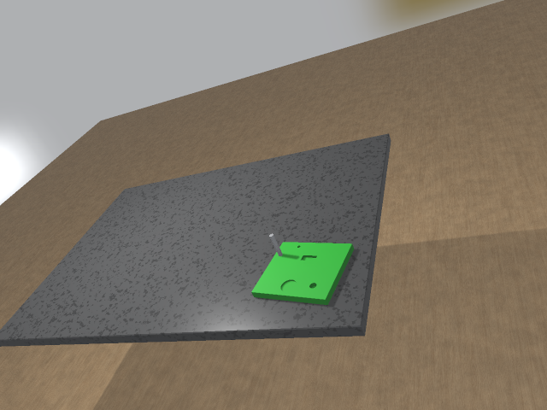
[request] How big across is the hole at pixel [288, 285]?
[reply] 4 cm
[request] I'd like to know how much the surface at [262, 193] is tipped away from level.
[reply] 0°
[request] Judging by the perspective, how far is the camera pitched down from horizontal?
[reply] 30°
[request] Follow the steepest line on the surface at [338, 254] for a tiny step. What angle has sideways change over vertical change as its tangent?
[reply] 90°
